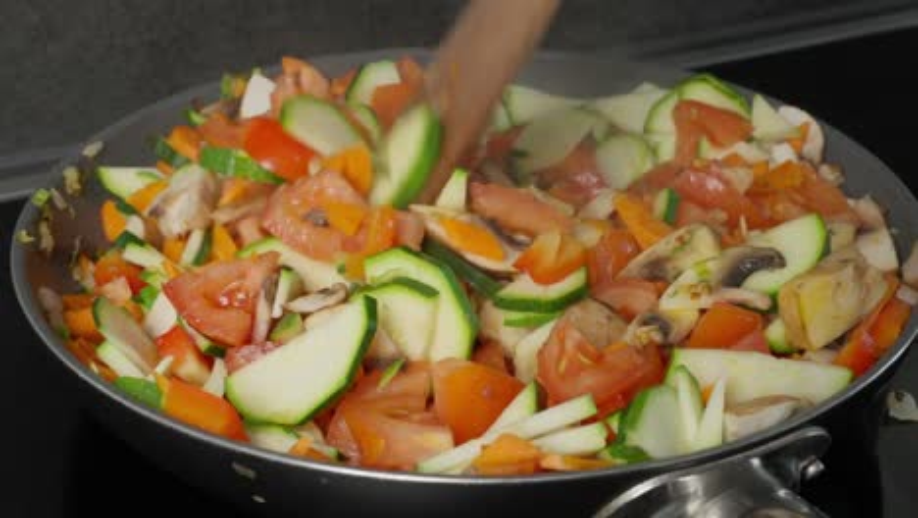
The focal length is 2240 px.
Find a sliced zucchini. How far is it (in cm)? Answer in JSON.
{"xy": [762, 373], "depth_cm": 68.2}
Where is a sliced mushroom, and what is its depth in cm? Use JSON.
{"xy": [722, 281], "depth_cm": 72.2}
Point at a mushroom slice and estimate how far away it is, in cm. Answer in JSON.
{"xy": [477, 226], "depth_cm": 73.1}
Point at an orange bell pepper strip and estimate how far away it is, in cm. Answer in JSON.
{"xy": [875, 332], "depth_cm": 70.3}
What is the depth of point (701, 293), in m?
0.70
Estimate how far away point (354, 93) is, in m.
0.81
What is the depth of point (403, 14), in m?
0.95
